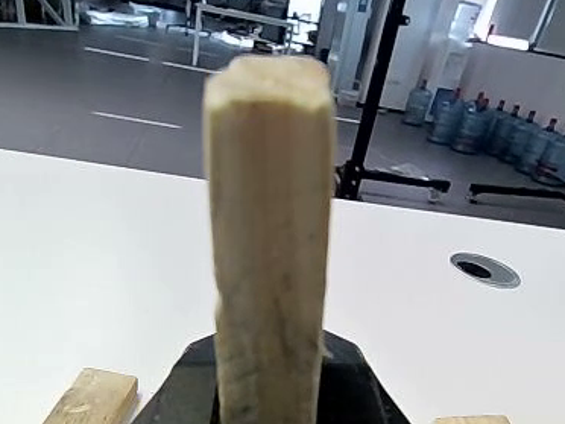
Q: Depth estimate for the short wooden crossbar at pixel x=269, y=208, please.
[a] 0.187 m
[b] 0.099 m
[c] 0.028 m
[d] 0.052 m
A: [d]
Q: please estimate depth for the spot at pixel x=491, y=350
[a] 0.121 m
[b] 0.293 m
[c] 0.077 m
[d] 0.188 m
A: [b]
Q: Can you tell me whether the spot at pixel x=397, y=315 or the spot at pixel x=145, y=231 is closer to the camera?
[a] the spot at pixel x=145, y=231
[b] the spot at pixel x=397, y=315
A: [b]
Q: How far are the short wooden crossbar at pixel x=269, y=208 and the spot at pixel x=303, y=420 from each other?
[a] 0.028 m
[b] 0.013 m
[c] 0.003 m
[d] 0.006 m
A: [a]
